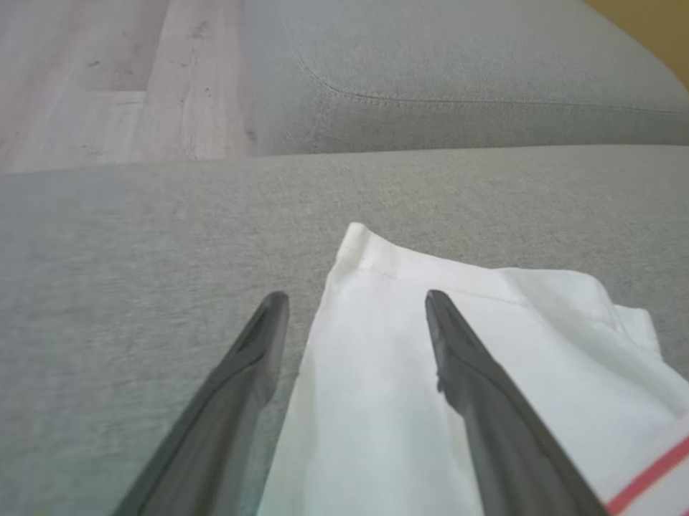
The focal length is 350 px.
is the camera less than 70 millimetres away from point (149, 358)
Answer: No.
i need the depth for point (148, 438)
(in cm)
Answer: It's 9.7 centimetres away.
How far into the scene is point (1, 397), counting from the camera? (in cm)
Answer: 10.0 centimetres.
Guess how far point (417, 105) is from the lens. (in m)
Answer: About 0.342 metres.
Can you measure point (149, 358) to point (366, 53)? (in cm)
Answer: Roughly 34.4 centimetres.
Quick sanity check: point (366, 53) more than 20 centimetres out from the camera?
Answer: Yes.
